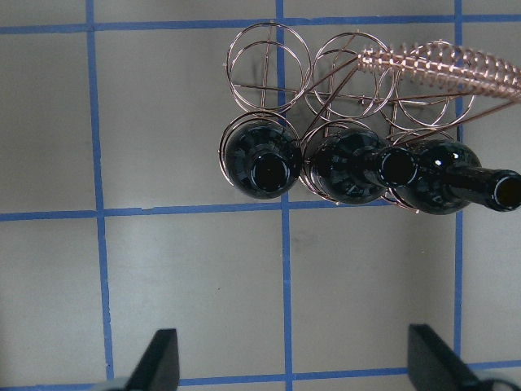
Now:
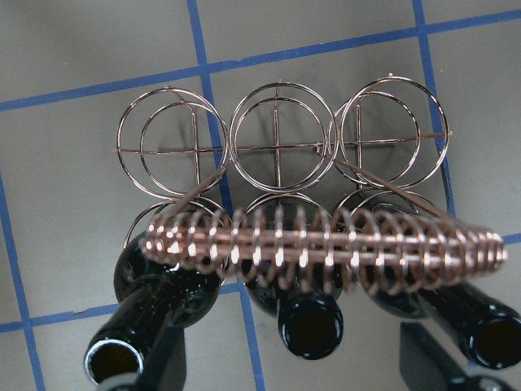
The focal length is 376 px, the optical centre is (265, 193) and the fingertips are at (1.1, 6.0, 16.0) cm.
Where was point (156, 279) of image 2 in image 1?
[265, 149]
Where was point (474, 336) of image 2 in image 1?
[494, 190]
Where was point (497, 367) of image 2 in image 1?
[506, 209]
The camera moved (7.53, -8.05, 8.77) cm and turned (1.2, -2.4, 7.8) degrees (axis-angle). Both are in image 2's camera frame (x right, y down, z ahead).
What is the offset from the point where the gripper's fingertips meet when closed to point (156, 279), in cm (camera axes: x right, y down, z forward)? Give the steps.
In image 1: (265, 149)
Lens distortion: small
Corrected for the turn = (265, 149) rotated by (-1.2, 2.4, -7.8) degrees = (275, 156)
Disparity in y = 156 - 279 = -123 px
Pixels from centre = 156 - 193 = -37 px
Depth = (focal length * move down - pixels from centre * move ahead) / disparity = (376 * (-8.05) - (-37) * 8.77) / (-123) = (-3026.8 - (-324.49)) / (-123) = -2702.31 / (-123) = 22.0 cm
Right of the camera = (x - centre x) * depth / focal length = (156 - 265) * 22.0 / 376 = -6.4 cm
Down from the camera = (y - centre y) * depth / focal length = (279 - 193) * 22.0 / 376 = 5.0 cm
From the fingertips = (right, down, depth) - fingertips = (-6.4, 5.0, 22.0) - (1.1, 6.0, 16.0) = (-7.5, -1.0, 6.0) cm
Between the fingers? no
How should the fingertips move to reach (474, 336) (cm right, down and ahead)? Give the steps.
In image 1: (494, 190)
Lens distortion: small
Corrected for the turn = (494, 190) rotated by (-1.2, 2.4, -7.8) degrees = (514, 165)
Disparity in y = 165 - 336 = -171 px
Pixels from centre = 165 - 193 = -28 px
Depth = (focal length * move down - pixels from centre * move ahead) / disparity = (376 * (-8.05) - (-28) * 8.77) / (-171) = (-3026.8 - (-245.56)) / (-171) = -2781.24 / (-171) = 16.3 cm
Right of the camera = (x - centre x) * depth / focal length = (474 - 265) * 16.3 / 376 = 9.1 cm
Down from the camera = (y - centre y) * depth / focal length = (336 - 193) * 16.3 / 376 = 6.2 cm
From the fingertips = (right, down, depth) - fingertips = (9.1, 6.2, 16.3) - (1.1, 6.0, 16.0) = (8.0, 0.2, 0.3) cm
Between the fingers? no
